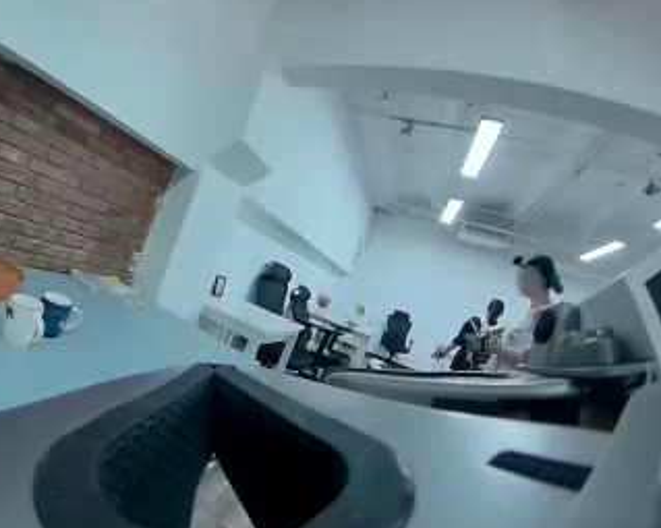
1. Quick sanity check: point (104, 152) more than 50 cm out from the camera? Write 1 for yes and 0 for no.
1
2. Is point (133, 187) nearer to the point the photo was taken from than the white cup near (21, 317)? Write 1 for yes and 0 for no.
0
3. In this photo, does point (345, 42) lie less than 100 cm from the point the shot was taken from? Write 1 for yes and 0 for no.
0
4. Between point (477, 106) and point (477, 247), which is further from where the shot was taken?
Point (477, 247).
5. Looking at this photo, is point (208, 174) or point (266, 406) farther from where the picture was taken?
Point (208, 174).
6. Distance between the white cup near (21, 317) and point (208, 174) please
115 cm.
